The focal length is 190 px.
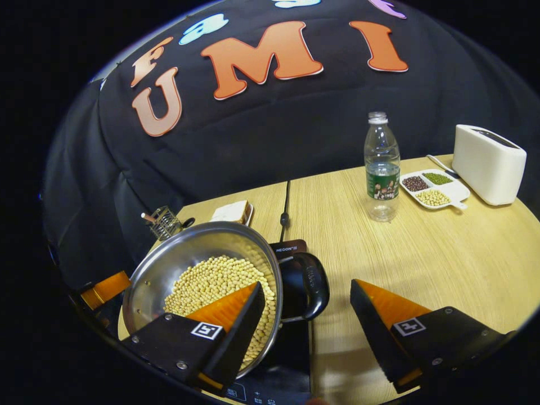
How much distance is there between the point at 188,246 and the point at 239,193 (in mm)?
357

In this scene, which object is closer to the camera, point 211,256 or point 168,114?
point 211,256

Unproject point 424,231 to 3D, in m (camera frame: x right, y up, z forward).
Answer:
(0.263, -0.057, 0.223)

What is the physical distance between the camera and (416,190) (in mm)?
293

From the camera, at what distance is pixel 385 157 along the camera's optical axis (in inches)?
8.70

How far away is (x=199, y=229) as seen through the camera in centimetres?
27.7

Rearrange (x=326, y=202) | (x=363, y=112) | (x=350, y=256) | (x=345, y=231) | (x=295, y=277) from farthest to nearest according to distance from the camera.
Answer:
1. (x=363, y=112)
2. (x=326, y=202)
3. (x=345, y=231)
4. (x=350, y=256)
5. (x=295, y=277)

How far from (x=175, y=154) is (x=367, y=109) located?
73.8 cm

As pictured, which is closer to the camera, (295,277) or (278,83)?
(295,277)

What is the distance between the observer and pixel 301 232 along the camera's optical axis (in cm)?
35.3

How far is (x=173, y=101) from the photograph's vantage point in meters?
0.51

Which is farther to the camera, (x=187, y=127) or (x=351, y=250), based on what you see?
(x=187, y=127)

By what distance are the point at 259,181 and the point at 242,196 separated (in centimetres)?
12.0

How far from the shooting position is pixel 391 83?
1.189 ft

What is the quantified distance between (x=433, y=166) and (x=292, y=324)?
1.844 feet

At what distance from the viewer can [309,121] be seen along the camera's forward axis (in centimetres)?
50.7

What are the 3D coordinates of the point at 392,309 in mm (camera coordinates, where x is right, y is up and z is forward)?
(72, -76, 73)

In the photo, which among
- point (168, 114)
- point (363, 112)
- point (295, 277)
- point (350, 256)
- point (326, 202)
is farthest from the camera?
point (168, 114)

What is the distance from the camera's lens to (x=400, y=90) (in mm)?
367

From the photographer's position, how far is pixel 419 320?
4.7 centimetres

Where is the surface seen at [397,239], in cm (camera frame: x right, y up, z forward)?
(21.2, -7.1, 24.0)

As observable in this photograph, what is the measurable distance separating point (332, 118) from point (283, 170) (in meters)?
0.27

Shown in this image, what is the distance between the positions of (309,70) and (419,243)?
58.3 cm
